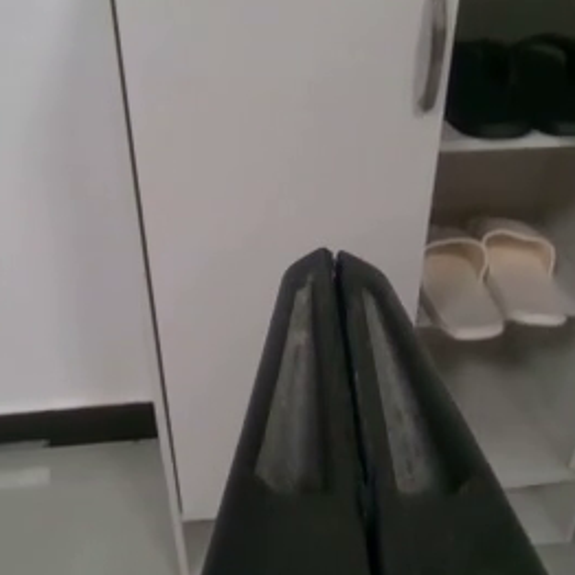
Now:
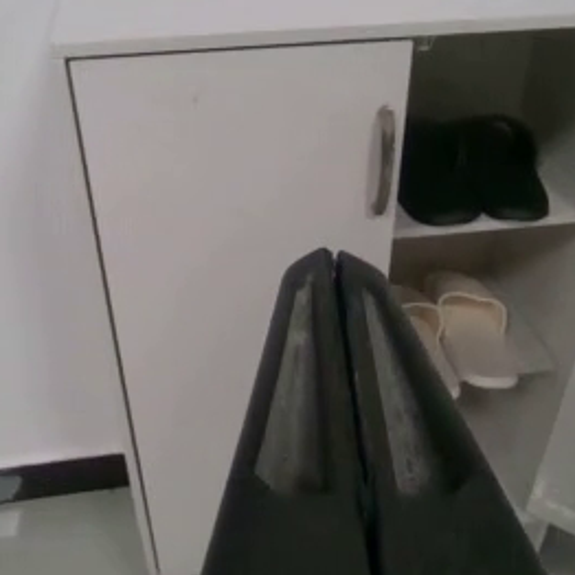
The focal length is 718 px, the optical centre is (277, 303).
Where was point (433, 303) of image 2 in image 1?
[477, 240]
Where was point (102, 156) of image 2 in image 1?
[138, 30]
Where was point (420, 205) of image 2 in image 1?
[468, 118]
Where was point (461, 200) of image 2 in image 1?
[513, 115]
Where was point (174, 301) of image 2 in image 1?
[209, 201]
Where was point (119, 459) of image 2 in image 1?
[148, 408]
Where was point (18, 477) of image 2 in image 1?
[48, 422]
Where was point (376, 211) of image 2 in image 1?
[423, 108]
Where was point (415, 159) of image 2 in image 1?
[465, 75]
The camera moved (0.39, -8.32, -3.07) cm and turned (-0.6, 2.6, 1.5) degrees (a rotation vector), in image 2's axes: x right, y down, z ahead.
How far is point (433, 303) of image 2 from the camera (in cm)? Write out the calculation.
Match in image 1: (477, 240)
Lens distortion: small
Corrected for the turn = (477, 240) rotated by (0.6, -2.6, -1.5) degrees = (441, 228)
Parallax in y = 228 - 303 = -75 px
Pixels from centre = 228 - 303 = -75 px
Depth = (focal length × move down - pixels from centre × move ahead) / parallax = (718 × (-8.32) - (-75) × (-3.07)) / (-75) = (-5973.76 - 230.25) / (-75) = -6204.01 / (-75) = 82.7 cm
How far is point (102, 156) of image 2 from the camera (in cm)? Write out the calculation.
Match in image 1: (138, 30)
Lens distortion: small
Corrected for the turn = (138, 30) rotated by (0.6, -2.6, -1.5) degrees = (96, 23)
Parallax in y = 23 - 156 = -133 px
Pixels from centre = 23 - 303 = -280 px
Depth = (focal length × move down - pixels from centre × move ahead) / parallax = (718 × (-8.32) - (-280) × (-3.07)) / (-133) = (-5973.76 - 859.6) / (-133) = -6833.36 / (-133) = 51.4 cm
